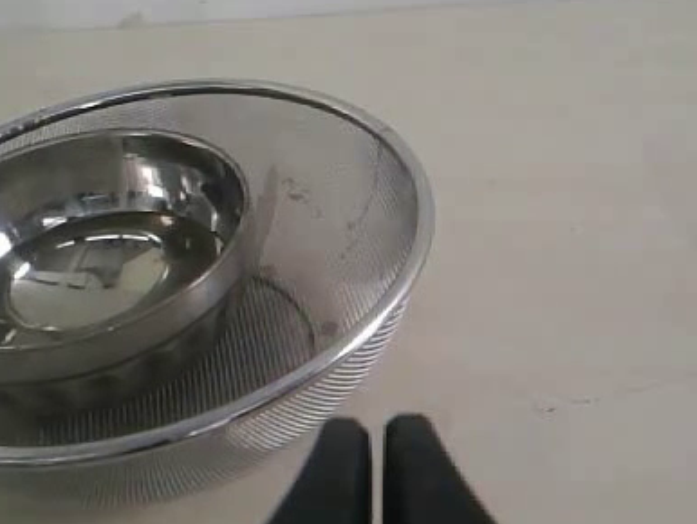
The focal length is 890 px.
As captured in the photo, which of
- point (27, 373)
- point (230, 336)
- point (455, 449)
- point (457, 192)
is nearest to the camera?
point (27, 373)

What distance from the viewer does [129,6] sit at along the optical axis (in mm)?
674

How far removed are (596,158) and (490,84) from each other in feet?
0.351

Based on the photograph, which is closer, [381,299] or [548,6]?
[381,299]

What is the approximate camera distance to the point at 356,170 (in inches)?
15.12

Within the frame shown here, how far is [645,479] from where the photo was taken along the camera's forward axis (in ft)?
1.022

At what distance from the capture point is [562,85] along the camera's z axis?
0.544 meters

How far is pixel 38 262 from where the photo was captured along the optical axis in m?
0.378

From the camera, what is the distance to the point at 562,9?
0.634m

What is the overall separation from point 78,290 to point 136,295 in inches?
0.96

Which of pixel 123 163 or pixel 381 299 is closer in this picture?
pixel 381 299

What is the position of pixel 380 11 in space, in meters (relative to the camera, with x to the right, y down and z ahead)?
(0.024, -0.187, 0.662)

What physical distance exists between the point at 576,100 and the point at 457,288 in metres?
0.188

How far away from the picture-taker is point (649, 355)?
0.358 metres

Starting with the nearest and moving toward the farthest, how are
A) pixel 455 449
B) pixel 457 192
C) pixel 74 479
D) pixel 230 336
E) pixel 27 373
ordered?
pixel 74 479
pixel 27 373
pixel 455 449
pixel 230 336
pixel 457 192

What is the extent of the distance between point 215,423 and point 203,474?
3.4 centimetres

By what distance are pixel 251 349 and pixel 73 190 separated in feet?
0.363

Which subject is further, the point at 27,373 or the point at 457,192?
the point at 457,192

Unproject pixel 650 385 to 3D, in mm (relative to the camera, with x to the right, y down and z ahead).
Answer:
(118, 48, 345)

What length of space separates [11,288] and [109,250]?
4.1 centimetres

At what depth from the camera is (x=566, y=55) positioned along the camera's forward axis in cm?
57.7

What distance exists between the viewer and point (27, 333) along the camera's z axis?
34.8cm

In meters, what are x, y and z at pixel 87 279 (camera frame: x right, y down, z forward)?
(-0.107, 0.007, 0.369)
